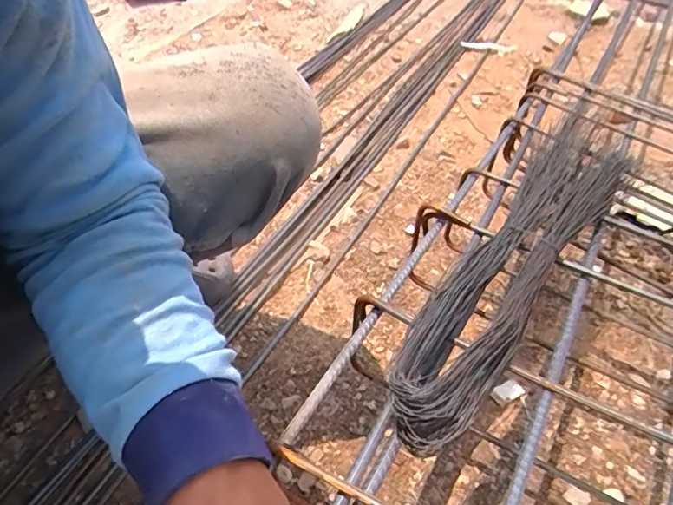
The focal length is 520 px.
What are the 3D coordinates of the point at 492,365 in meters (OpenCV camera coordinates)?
(0.117, 0.085, 0.390)

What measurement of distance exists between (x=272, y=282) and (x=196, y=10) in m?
0.885

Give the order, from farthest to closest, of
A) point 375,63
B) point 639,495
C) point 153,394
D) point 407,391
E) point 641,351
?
point 375,63 > point 641,351 > point 639,495 > point 407,391 > point 153,394

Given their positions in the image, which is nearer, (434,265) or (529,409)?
(529,409)

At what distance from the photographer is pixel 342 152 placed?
3.101 ft

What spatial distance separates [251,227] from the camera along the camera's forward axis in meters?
0.399

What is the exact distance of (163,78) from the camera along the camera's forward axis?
35.5 cm

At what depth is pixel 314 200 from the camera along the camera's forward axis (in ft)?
2.760

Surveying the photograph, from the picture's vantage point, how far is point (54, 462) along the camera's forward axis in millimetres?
533

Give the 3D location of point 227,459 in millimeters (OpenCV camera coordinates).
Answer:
(-48, 91, 229)

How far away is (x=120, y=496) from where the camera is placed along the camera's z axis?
511 millimetres

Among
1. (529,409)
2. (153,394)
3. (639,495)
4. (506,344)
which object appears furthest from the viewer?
(529,409)

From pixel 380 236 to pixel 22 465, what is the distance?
0.527 meters

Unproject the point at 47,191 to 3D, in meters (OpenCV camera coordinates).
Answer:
(-0.143, -0.030, 0.256)

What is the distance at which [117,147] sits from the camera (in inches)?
11.16

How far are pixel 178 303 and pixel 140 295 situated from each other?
0.020 meters

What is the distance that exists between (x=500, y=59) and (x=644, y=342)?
797mm

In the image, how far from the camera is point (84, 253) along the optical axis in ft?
0.892

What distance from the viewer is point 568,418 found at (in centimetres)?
59.4

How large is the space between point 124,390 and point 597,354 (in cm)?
60.2

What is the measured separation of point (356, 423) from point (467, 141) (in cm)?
61.5

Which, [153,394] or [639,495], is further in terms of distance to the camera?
[639,495]

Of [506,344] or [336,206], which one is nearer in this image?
[506,344]
